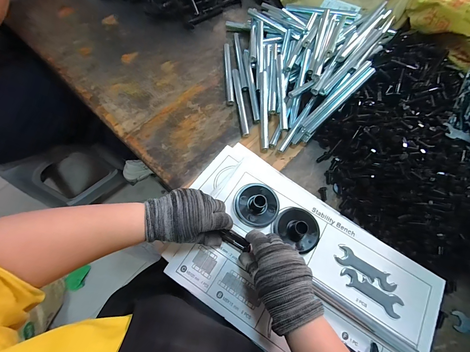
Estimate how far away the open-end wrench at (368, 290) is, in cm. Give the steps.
Opposite edges: (340, 274), (399, 316)
Physical span across the line of sight ≈ 10.8 cm
Span in pixels = sqrt((399 - 340)^2 + (316 - 274)^2) = 72 px
Focal length ≈ 220 px
Depth = focal length * physical span / span in pixels = 220 * 10.8 / 72 = 33.0 cm
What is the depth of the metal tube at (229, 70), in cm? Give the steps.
Opposite edges: (225, 43), (230, 105)
Physical span across the line of sight ≈ 14.4 cm
Span in pixels = sqrt((230 - 225)^2 + (105 - 43)^2) = 62 px
Depth = focal length * physical span / span in pixels = 220 * 14.4 / 62 = 51.1 cm
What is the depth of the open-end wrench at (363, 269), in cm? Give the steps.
Opposite edges: (334, 255), (394, 290)
Physical span across the line of sight ≈ 10.6 cm
Span in pixels = sqrt((394 - 334)^2 + (290 - 255)^2) = 69 px
Depth = focal length * physical span / span in pixels = 220 * 10.6 / 69 = 33.8 cm
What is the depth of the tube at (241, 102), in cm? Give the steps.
Opposite edges: (234, 68), (245, 136)
Physical span across the line of sight ≈ 15.1 cm
Span in pixels = sqrt((245 - 234)^2 + (136 - 68)^2) = 69 px
Depth = focal length * physical span / span in pixels = 220 * 15.1 / 69 = 48.1 cm
